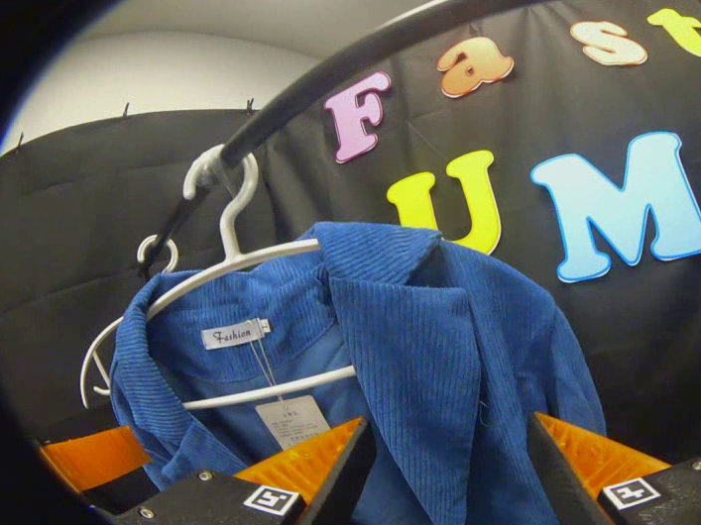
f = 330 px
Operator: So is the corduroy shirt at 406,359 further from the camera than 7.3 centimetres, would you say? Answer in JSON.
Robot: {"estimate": true}
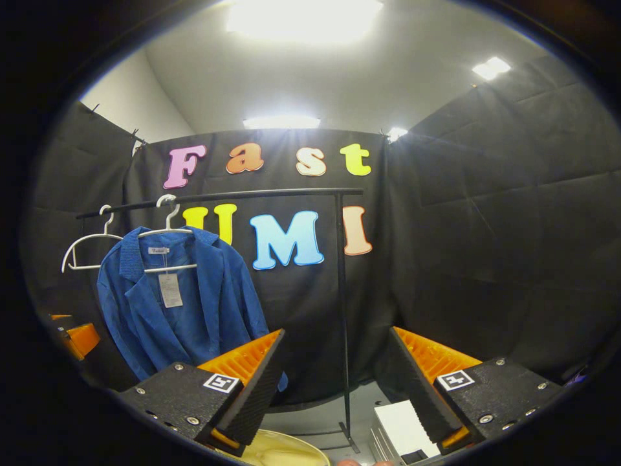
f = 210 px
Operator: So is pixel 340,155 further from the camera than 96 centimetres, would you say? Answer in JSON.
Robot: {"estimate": true}
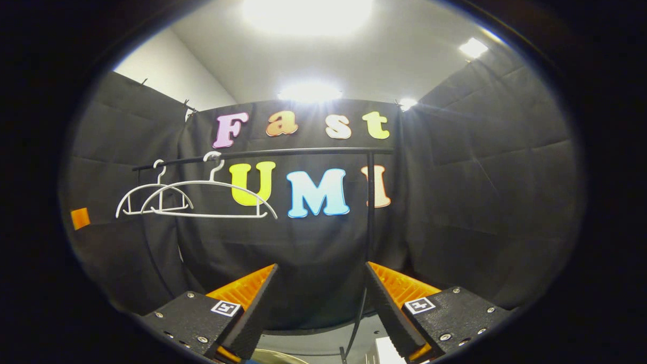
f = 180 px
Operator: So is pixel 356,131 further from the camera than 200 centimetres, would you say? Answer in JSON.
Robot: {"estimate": false}
